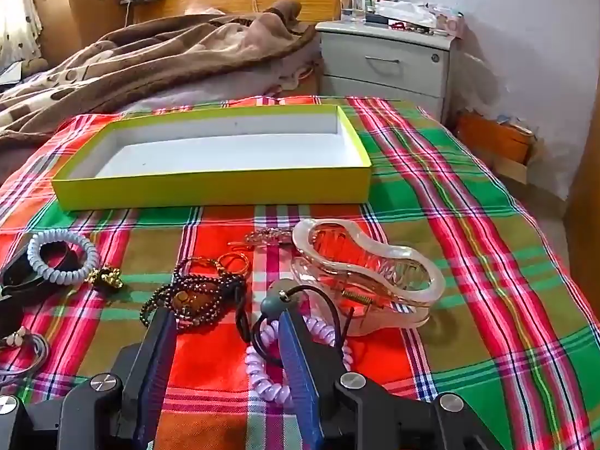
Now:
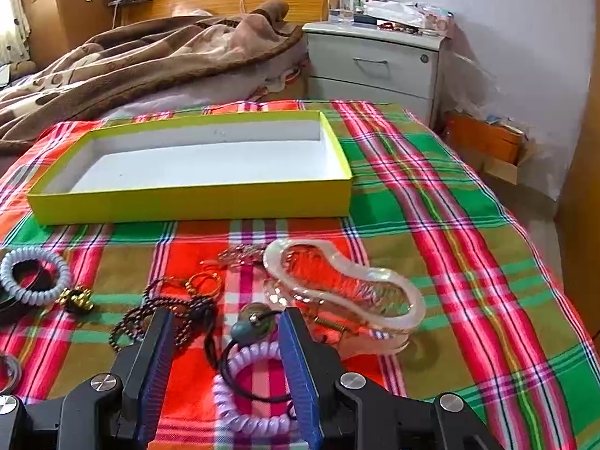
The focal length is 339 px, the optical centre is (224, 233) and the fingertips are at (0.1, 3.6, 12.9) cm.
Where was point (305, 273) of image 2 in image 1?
[330, 252]
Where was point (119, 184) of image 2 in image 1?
[144, 171]
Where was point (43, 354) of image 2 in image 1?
[71, 332]
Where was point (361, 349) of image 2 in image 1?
[384, 322]
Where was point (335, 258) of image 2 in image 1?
[360, 237]
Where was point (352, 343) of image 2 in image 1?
[376, 317]
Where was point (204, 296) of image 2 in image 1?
[233, 274]
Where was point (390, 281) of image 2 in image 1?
[412, 258]
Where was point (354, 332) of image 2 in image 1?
[378, 305]
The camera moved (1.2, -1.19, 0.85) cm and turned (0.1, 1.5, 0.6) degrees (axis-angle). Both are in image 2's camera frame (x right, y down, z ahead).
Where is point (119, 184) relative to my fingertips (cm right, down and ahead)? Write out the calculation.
Same point in image 1: (144, 171)
Lens distortion: too large to triangulate
Depth ≈ 31.9 cm
Right of the camera ≈ -10.3 cm
Down from the camera ≈ -4.8 cm
Offset = (right, down, depth) − fingertips = (-10.3, -4.8, 31.9) − (0.1, 3.6, 12.9) = (-10.4, -8.4, 19.0) cm
Would the fingertips close on that exact spot? no
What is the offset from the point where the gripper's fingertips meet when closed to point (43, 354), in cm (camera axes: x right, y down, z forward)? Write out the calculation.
Same point in image 1: (71, 332)
Lens distortion: too large to triangulate
Depth ≈ 17.6 cm
Right of the camera ≈ -11.1 cm
Down from the camera ≈ 7.4 cm
Offset = (right, down, depth) − fingertips = (-11.1, 7.4, 17.6) − (0.1, 3.6, 12.9) = (-11.2, 3.8, 4.7) cm
Would the fingertips close on that exact spot? no
